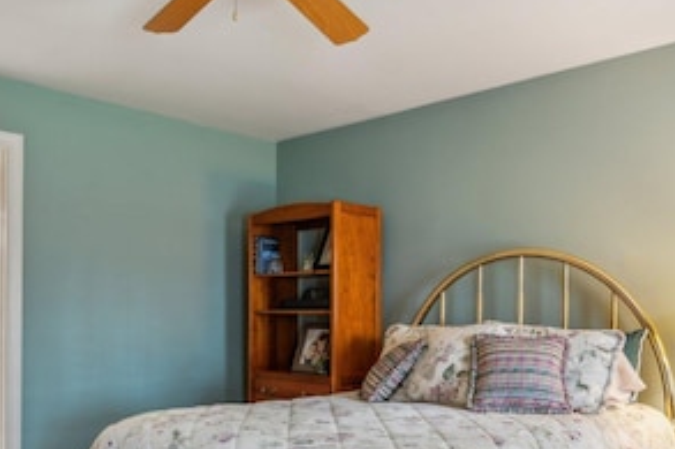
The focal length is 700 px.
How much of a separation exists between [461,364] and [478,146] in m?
1.45

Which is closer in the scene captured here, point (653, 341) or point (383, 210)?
point (653, 341)

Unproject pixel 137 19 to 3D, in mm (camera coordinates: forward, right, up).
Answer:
(3063, -865, 865)

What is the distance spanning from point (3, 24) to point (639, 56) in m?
2.92

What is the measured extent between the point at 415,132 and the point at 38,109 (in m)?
2.22

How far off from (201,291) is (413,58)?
2097 millimetres

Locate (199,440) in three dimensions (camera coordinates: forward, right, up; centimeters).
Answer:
(225, -46, -73)

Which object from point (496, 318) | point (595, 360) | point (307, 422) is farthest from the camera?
point (496, 318)

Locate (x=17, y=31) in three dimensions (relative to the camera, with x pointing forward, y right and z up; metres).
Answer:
(3.16, -1.44, 0.86)

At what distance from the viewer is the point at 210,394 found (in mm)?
4636

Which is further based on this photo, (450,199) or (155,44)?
(450,199)

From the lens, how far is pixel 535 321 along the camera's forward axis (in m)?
3.73

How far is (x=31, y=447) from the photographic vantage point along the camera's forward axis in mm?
3675

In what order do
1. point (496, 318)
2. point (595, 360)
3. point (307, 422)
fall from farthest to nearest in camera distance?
1. point (496, 318)
2. point (595, 360)
3. point (307, 422)

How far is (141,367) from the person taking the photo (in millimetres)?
4246

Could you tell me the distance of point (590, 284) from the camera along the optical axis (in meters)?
3.56

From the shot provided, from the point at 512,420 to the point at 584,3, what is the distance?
5.53ft

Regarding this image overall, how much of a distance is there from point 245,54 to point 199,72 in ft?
1.25

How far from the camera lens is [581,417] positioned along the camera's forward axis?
2.69m

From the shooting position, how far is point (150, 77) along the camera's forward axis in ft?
12.5

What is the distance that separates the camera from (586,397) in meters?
2.87

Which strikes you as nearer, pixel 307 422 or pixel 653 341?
pixel 307 422

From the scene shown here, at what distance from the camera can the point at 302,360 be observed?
4.43 meters
